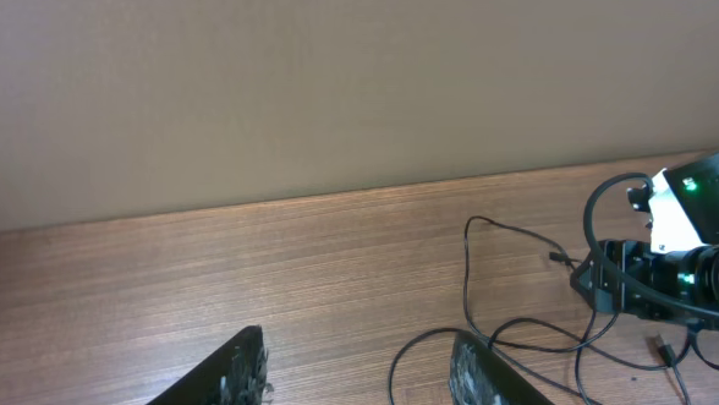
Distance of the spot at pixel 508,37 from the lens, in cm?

The camera is 43.3cm from the spot at pixel 508,37.

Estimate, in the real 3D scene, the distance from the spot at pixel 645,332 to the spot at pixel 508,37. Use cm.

Roughly 36.7cm.

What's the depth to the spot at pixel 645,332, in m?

Roughly 0.442m.

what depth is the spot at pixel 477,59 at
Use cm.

Roughly 45.2cm from the viewpoint.

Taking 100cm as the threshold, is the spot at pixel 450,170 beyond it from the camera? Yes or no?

No.

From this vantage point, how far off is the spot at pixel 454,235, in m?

0.539m.

